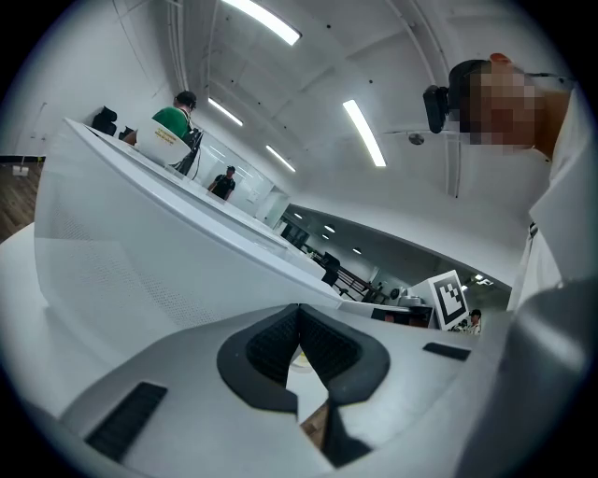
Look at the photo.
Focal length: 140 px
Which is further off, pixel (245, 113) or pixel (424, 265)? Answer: pixel (424, 265)
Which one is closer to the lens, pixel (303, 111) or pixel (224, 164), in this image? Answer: pixel (303, 111)
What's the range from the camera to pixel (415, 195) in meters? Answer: approximately 2.58 m
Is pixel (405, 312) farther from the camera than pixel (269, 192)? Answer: no
